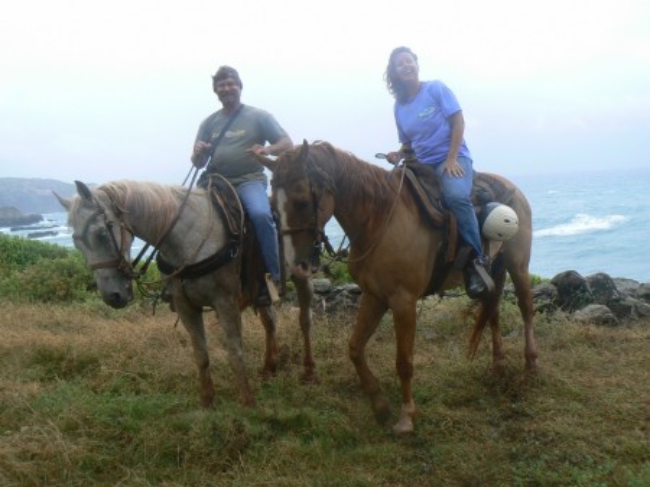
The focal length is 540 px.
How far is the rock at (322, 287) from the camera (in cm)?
848.4
